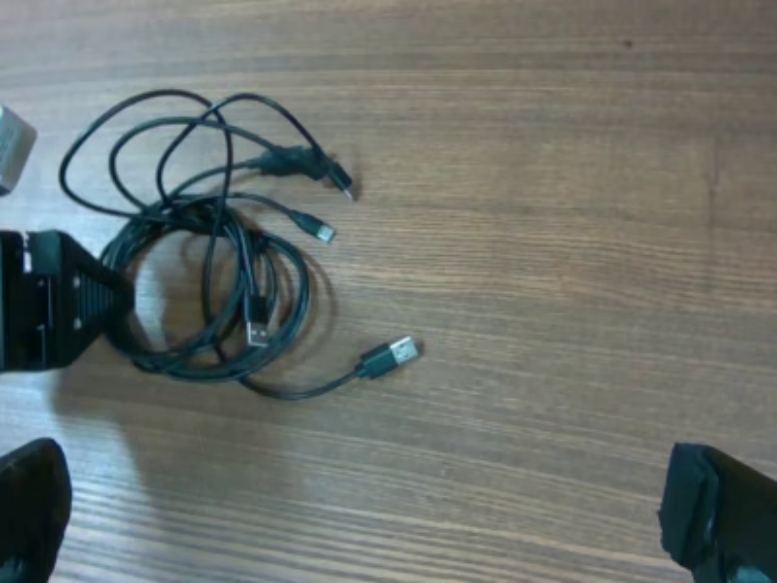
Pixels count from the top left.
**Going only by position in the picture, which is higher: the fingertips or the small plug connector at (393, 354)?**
The small plug connector at (393, 354)

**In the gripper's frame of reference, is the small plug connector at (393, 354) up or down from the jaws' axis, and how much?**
12.5cm down

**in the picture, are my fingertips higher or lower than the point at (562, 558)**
Higher

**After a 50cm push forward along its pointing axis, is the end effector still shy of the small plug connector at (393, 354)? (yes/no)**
No

